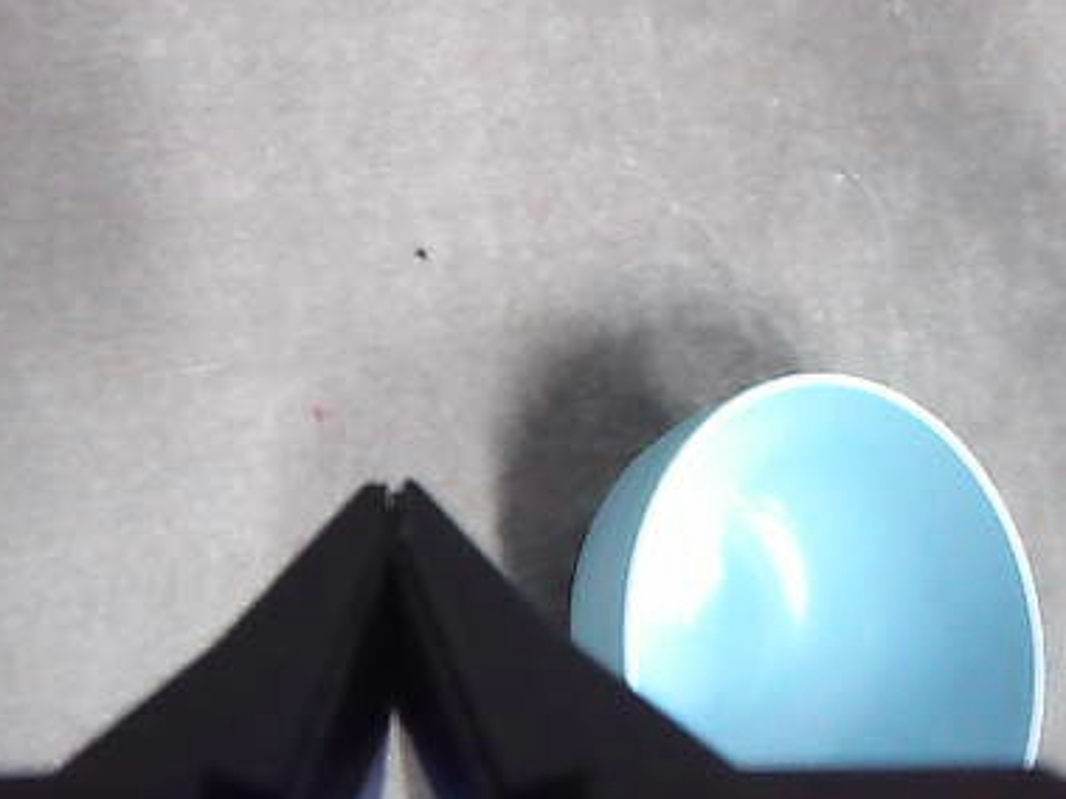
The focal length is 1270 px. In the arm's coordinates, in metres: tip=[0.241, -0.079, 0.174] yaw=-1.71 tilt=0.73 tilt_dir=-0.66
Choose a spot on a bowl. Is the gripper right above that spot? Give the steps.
Bowl: at (811, 575)
Going straight down, the gripper lands at: (76, 594)
Error right in the picture ~ 0.196 m
Error up in the picture ~ 0.004 m
Picture right, in the arm's axes = (cos(yaw), sin(yaw)) = (cos(-1.71), sin(-1.71)) = (-0.139, -0.990)
Picture up, in the arm's axes = (-sin(yaw), cos(yaw)) = (0.990, -0.139)
Move = error right * picture right + error up * picture up = 0.196 * (-0.139, -0.990) + 0.004 * (0.990, -0.139) = (-0.023, -0.195) m
New position = tip + move = (0.241, -0.079) + (-0.023, -0.195) = (0.218, -0.274) m
Length of the move = sqrt((-0.023)**2 + (-0.195)**2) = 0.196 m
Lined up (within 0.02 m)? 0.196 >= 0.02, so no
